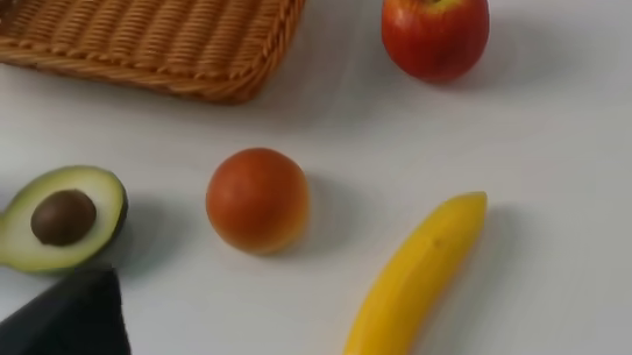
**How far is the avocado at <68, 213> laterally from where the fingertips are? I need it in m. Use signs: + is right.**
-0.183

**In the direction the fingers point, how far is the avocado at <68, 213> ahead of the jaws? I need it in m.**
0.288

